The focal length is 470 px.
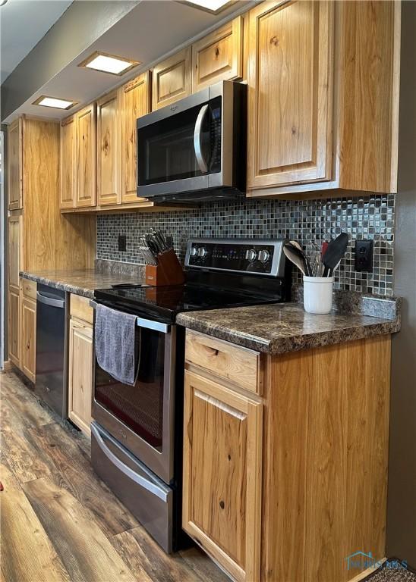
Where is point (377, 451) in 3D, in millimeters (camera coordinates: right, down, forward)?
(577, 546, 1601)

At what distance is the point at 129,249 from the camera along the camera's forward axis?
3.38 m

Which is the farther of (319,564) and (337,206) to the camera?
(337,206)

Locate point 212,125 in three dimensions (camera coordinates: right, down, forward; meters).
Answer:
(0.02, -0.65, 1.85)

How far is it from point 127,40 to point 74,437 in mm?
2088

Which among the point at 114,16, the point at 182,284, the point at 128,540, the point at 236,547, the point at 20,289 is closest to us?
the point at 236,547

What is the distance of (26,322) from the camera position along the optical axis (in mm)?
3539

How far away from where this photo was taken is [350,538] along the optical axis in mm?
1532

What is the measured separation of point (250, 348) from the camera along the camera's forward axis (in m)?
1.32

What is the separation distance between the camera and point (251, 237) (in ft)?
7.38

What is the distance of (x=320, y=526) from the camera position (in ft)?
4.72

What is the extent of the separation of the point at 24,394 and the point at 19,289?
83cm

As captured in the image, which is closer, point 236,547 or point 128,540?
point 236,547

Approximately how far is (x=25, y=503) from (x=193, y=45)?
211 cm

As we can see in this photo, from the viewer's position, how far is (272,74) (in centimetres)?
168

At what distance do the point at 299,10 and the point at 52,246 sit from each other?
272 centimetres

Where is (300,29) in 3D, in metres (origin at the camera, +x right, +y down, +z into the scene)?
(0.31, -0.87, 1.57)

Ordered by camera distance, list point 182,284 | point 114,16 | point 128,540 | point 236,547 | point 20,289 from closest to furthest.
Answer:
point 236,547 < point 128,540 < point 114,16 < point 182,284 < point 20,289

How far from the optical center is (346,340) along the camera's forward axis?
144cm

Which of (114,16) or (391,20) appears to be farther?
(114,16)

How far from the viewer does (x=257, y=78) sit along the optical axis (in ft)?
5.74

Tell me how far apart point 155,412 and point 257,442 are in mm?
541

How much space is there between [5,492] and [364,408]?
158 centimetres
